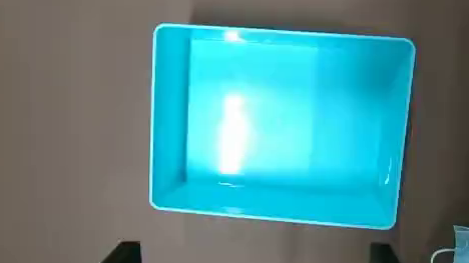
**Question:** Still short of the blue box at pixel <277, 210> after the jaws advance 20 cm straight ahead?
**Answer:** Yes.

